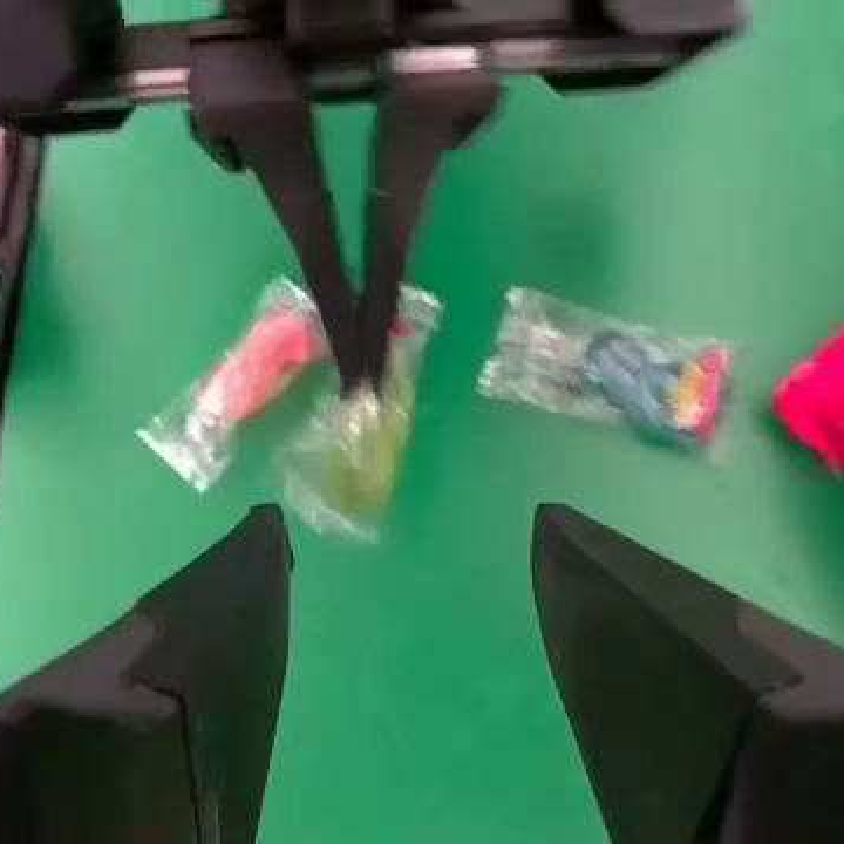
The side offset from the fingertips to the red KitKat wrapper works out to 13.0 centimetres to the right.
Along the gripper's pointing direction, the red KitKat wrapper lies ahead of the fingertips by 10.4 centimetres.
